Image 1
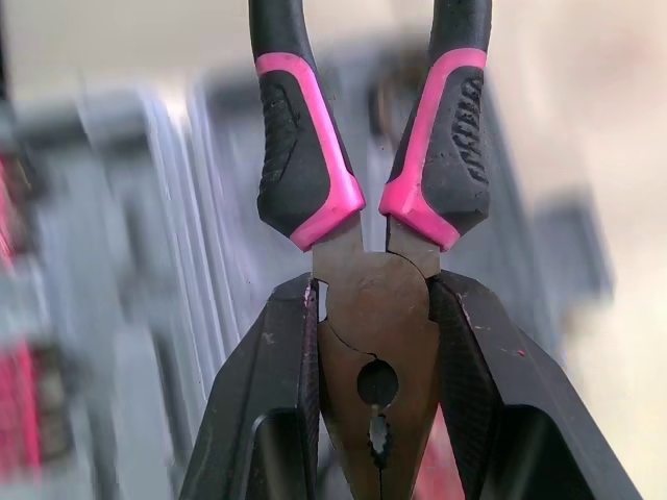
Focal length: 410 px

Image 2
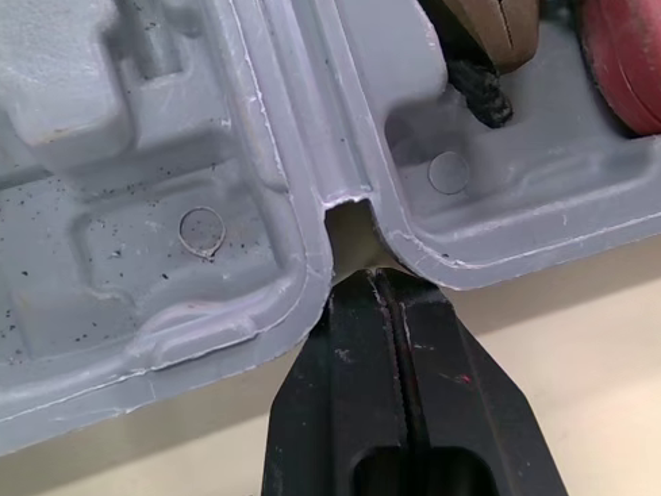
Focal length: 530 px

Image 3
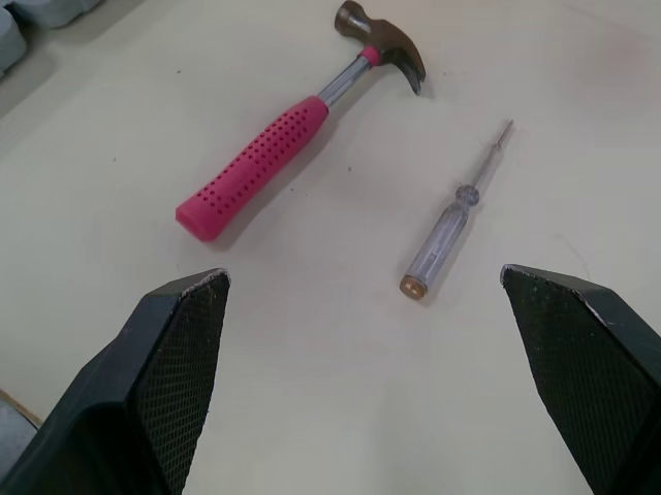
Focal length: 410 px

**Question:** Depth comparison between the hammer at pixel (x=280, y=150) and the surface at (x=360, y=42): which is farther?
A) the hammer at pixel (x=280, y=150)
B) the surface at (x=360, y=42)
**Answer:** B

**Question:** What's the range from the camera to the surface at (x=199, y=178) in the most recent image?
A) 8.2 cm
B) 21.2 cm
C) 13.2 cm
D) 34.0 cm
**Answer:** B

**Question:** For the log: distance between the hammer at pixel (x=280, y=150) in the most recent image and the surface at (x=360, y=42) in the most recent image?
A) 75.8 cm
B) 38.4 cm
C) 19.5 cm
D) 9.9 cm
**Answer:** D

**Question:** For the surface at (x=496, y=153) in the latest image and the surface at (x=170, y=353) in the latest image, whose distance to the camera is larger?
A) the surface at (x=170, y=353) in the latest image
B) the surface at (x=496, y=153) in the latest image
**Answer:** B

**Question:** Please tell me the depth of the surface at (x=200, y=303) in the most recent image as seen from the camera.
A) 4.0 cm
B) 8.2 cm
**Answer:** B

